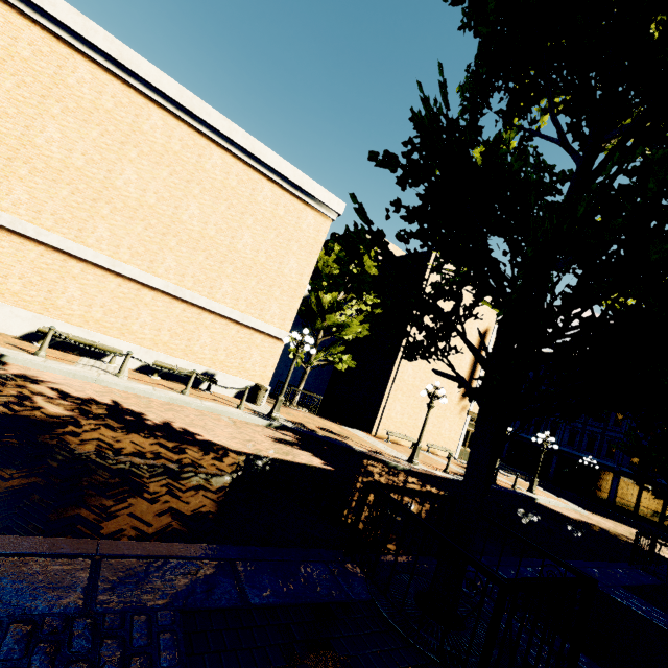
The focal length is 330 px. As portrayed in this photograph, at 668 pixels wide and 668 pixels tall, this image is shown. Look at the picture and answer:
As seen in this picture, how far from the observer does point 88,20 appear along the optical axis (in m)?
11.0

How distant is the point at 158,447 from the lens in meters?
6.30

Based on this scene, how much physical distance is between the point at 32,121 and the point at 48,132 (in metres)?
0.44

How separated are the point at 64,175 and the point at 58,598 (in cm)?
1326

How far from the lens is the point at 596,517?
20500mm

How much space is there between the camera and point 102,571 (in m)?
2.83

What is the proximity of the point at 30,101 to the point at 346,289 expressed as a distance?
1397 cm

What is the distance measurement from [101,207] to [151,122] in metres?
3.67

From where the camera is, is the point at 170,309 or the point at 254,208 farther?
the point at 254,208

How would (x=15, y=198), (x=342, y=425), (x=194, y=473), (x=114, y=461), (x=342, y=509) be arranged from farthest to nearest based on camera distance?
(x=342, y=425) → (x=15, y=198) → (x=342, y=509) → (x=194, y=473) → (x=114, y=461)

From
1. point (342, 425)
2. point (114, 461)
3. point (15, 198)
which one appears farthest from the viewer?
point (342, 425)

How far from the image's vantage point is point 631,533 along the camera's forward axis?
61.8ft

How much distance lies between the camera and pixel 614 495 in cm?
2945

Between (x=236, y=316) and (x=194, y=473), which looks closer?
(x=194, y=473)

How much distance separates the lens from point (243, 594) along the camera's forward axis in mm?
3156

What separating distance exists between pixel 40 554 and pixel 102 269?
11518mm

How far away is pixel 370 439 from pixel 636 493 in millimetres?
28021

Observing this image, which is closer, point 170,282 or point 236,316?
point 170,282

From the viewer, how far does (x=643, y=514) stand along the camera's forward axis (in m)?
27.8

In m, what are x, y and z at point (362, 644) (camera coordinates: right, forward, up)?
(0.27, 3.11, -2.89)

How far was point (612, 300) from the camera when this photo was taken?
303 cm

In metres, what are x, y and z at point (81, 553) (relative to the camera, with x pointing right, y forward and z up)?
(-2.20, 2.92, -1.92)

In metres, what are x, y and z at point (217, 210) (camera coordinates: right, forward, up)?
(-4.76, 13.67, 5.06)
